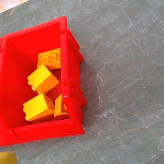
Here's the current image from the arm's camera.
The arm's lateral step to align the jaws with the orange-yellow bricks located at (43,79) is 9.5 centimeters left.
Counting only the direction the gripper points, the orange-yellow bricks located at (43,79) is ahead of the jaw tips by 19.8 centimeters.
